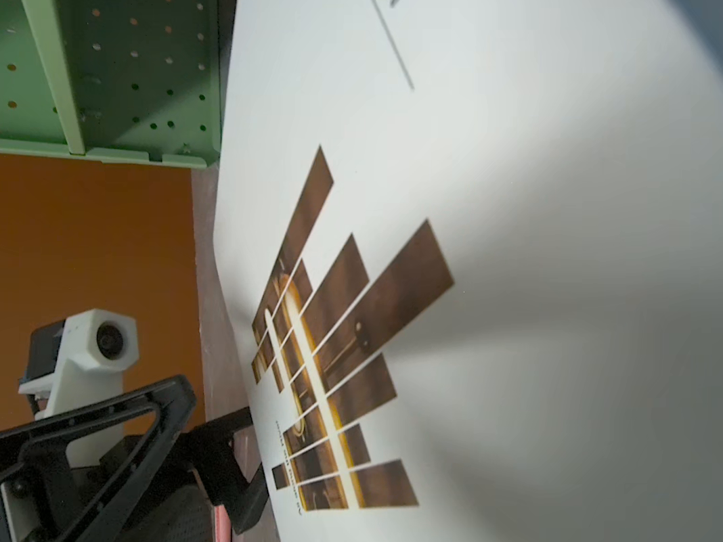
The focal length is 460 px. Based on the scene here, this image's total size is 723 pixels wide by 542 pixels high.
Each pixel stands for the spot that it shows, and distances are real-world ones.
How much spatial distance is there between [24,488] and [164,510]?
5.4 cm

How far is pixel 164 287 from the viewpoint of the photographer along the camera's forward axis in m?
0.69

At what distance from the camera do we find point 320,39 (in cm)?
10.7

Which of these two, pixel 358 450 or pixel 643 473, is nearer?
pixel 643 473

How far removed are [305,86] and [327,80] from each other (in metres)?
0.01

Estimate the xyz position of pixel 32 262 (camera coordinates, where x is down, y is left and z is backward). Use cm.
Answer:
(-1.2, 41.0, -63.1)

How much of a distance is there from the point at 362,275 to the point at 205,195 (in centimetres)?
50.3

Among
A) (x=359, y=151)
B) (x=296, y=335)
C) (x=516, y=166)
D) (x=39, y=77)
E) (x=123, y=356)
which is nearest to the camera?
(x=516, y=166)

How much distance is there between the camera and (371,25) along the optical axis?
8.5 centimetres

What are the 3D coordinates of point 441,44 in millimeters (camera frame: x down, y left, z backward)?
(-33, -13, -69)

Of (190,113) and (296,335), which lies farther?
(190,113)

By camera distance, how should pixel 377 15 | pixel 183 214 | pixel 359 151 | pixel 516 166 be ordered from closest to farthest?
pixel 516 166 → pixel 377 15 → pixel 359 151 → pixel 183 214

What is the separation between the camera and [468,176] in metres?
0.07

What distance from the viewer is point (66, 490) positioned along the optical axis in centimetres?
20.2

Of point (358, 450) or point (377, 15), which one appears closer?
point (377, 15)

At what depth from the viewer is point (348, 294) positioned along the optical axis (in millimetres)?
131

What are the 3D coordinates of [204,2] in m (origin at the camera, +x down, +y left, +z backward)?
(-0.264, 0.161, -0.489)

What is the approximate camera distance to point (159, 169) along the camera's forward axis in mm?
693

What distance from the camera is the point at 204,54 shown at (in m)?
0.49

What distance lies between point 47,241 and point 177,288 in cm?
16.0

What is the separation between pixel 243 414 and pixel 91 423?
0.10 m

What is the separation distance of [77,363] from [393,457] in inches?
8.41

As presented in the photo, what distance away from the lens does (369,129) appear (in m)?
0.10
